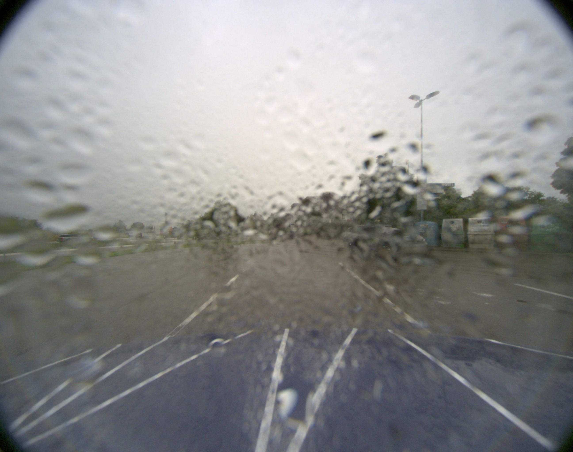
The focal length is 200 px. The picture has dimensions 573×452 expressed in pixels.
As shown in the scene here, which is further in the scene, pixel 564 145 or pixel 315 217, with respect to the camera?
pixel 315 217

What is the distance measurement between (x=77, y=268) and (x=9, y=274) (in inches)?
69.2

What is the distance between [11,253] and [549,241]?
40.6m

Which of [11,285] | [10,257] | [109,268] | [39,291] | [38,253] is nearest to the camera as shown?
[39,291]

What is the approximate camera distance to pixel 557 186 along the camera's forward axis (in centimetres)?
1177

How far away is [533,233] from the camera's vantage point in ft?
30.3

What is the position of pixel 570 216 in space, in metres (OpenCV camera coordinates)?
(12.04, -0.49, 8.56)

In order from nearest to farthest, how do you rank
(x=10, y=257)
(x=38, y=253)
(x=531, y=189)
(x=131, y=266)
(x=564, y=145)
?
(x=131, y=266)
(x=564, y=145)
(x=10, y=257)
(x=38, y=253)
(x=531, y=189)

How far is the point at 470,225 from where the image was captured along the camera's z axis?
431 inches

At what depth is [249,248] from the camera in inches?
651

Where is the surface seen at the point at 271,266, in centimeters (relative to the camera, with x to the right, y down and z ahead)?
(-70, 165, 867)

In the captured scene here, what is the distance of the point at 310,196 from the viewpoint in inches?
2666

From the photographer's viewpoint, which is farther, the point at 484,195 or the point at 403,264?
the point at 484,195

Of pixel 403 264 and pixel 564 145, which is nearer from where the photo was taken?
pixel 403 264

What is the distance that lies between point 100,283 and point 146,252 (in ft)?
27.0

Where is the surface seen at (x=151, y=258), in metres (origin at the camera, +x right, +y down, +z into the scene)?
(-7.55, 1.70, 11.20)

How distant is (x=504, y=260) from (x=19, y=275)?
19.4m

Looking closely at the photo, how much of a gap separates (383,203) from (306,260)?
10.1m

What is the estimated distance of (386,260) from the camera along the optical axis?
29.2 feet

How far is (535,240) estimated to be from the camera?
9.23 meters

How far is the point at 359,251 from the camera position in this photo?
10.5m

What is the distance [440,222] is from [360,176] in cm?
726

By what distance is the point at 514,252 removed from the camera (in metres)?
9.81
